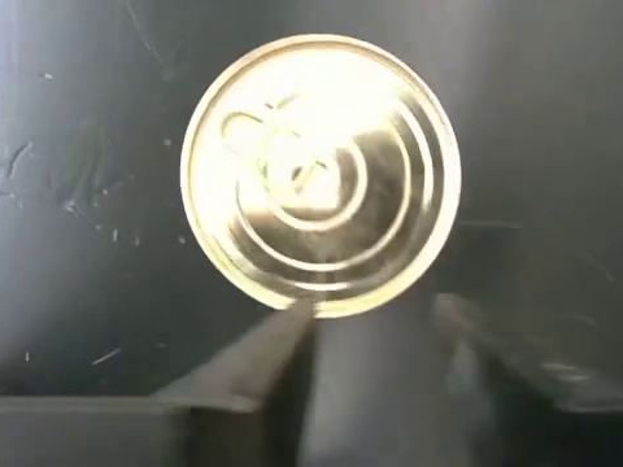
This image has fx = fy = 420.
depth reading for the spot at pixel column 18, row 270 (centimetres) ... 18.8
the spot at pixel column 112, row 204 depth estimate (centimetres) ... 17.9
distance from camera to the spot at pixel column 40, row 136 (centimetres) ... 17.9
